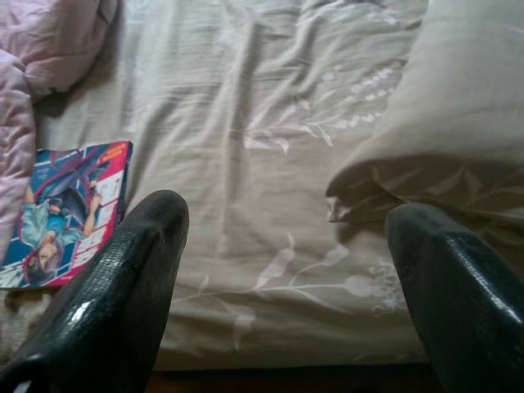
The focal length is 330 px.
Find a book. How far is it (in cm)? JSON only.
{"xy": [71, 210], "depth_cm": 45.1}
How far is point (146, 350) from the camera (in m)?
0.071
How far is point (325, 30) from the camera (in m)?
0.515
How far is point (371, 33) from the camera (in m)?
0.494
